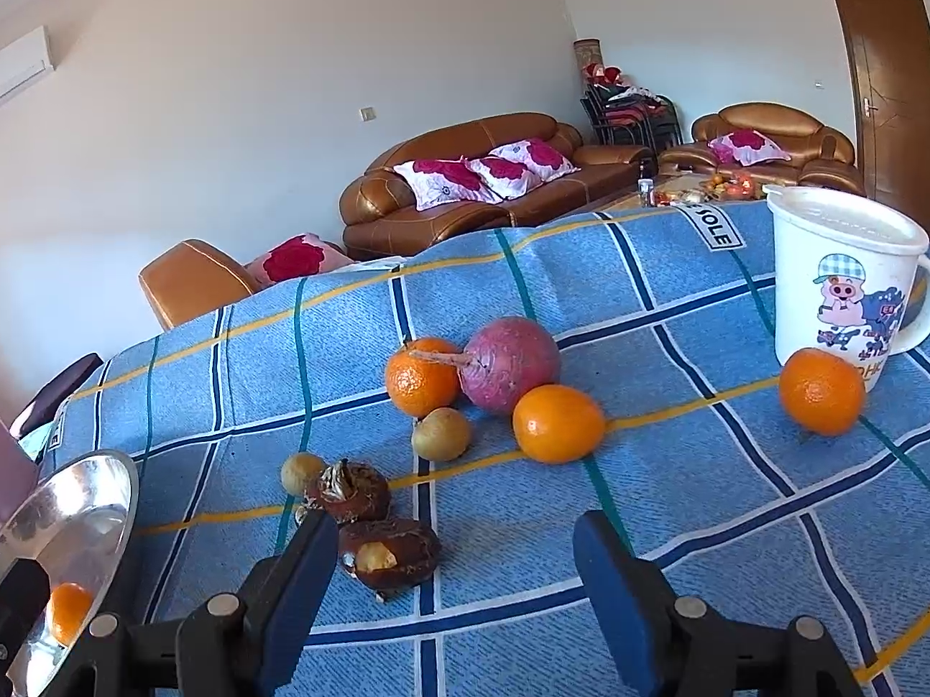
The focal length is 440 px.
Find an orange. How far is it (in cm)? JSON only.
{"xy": [558, 424], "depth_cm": 18.7}
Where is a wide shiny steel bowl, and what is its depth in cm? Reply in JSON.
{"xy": [98, 492], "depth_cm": 26.1}
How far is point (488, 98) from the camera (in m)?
2.770
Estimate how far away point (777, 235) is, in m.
0.175
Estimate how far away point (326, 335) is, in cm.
29.1
